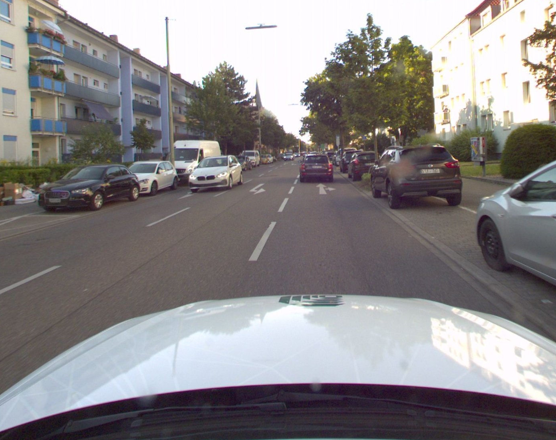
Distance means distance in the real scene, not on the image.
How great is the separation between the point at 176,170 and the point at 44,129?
12924 millimetres

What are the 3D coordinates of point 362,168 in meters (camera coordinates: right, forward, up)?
(4.25, 18.99, 2.56)

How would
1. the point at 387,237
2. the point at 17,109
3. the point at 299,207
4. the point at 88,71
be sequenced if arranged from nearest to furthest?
the point at 387,237 < the point at 299,207 < the point at 17,109 < the point at 88,71

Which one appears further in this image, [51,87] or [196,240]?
[51,87]

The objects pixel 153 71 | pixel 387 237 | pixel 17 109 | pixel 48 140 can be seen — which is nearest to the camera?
pixel 387 237

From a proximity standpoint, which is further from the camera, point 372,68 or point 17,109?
point 17,109

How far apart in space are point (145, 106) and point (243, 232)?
132 ft

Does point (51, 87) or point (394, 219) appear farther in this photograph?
point (51, 87)

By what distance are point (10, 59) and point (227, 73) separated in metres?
35.6

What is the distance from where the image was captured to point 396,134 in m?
52.4

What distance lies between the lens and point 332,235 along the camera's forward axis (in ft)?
23.2

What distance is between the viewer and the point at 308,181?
65.4 ft

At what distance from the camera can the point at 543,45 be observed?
1116 cm

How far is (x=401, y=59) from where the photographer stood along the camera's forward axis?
1476 cm

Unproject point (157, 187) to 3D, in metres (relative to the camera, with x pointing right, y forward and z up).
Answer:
(-5.19, 17.43, 1.46)

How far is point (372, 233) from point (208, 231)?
10.4 feet

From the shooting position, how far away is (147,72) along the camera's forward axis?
45.8 meters

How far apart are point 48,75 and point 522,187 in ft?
99.9

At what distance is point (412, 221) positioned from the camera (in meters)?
8.06

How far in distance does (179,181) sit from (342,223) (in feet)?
44.8

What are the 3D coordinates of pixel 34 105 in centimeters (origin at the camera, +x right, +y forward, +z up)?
(-1728, 2806, 813)

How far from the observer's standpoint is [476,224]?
203 inches

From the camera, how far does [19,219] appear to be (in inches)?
445
